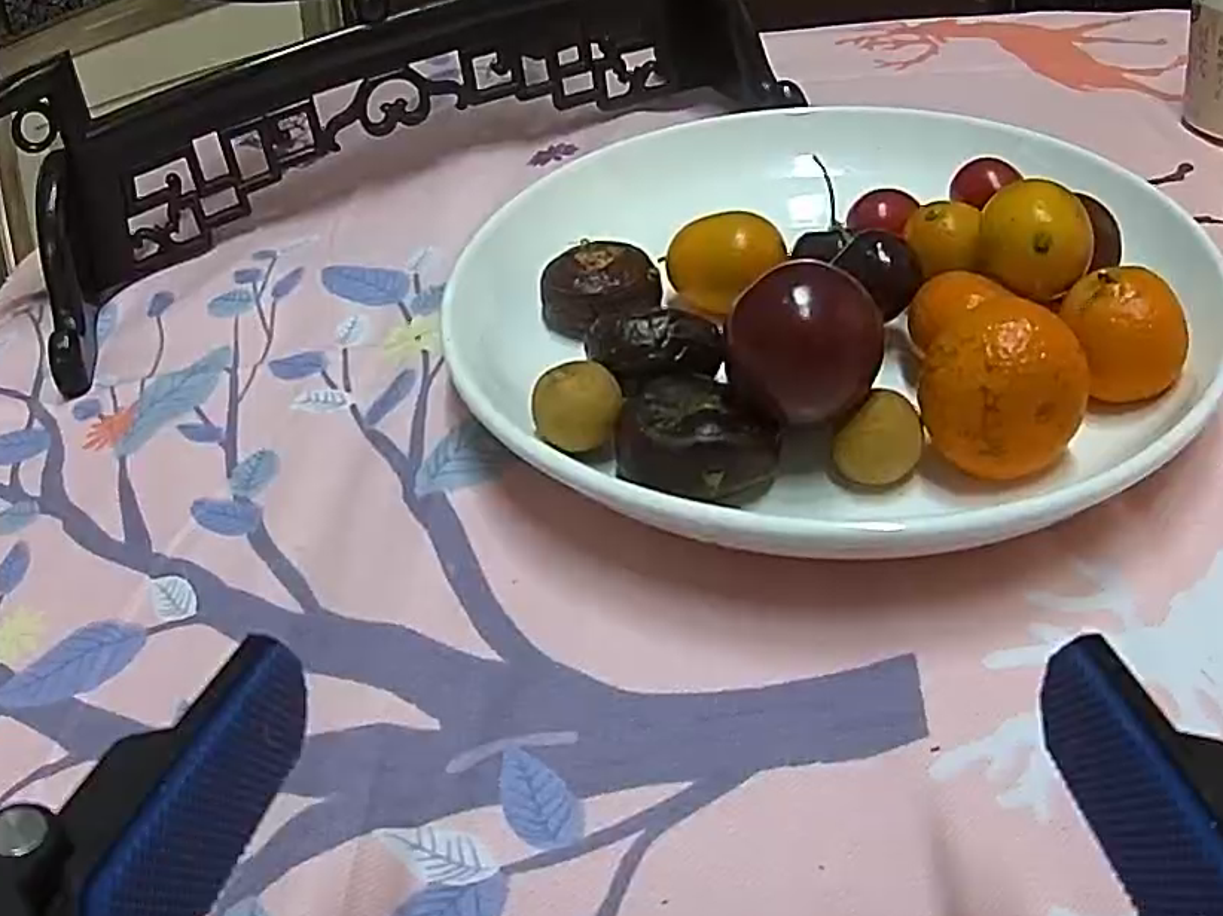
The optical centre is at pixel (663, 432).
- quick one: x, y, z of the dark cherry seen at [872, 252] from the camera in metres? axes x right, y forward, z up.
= (0.061, 0.269, 0.038)
